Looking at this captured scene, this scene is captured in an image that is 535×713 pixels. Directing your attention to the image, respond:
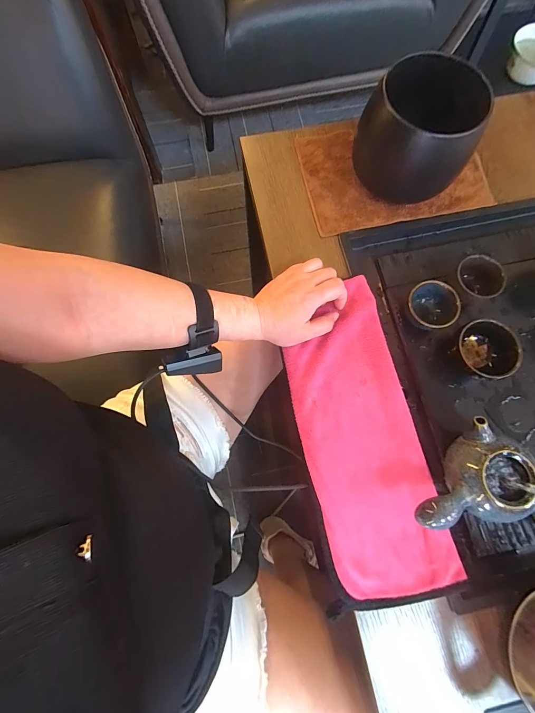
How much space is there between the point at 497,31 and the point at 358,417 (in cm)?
163.0

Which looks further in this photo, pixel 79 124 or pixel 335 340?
pixel 79 124

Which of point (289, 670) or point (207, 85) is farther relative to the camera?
point (207, 85)

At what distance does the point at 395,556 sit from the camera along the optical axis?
0.339 m

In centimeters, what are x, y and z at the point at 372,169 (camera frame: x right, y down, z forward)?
(14.8, -26.4, 43.1)

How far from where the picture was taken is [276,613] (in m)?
0.426

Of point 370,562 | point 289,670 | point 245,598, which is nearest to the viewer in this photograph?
point 370,562

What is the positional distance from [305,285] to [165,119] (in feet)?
3.874

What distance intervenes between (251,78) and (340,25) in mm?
269

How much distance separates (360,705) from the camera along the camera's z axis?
373 mm

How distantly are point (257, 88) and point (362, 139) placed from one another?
0.745 metres

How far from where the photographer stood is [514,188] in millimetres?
463

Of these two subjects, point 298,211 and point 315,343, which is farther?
point 298,211

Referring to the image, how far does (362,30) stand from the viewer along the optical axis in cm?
84.0

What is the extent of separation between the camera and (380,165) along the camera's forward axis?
0.417m

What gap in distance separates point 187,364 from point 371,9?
1.101 meters

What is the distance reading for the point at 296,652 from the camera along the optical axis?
395 millimetres

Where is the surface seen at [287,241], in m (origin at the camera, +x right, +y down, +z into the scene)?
(0.029, -0.167, 0.442)

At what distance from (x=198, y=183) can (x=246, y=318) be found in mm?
945

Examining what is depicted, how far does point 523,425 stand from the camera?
387mm

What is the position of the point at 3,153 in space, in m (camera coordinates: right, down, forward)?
(-0.595, -0.457, 0.689)

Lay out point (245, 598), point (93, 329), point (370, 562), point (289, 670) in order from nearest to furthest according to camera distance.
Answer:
point (93, 329), point (370, 562), point (289, 670), point (245, 598)

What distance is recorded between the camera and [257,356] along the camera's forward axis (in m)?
0.461
